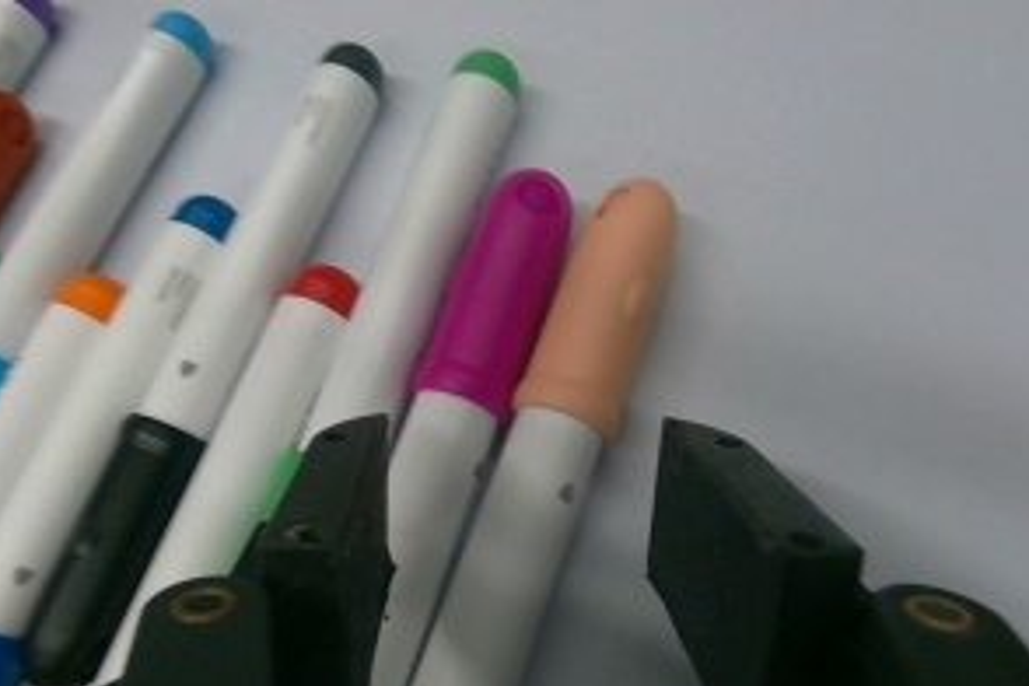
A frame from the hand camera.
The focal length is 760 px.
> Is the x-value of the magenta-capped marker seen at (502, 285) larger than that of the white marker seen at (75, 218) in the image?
yes
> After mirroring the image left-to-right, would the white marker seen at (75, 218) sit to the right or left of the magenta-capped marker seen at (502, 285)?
right
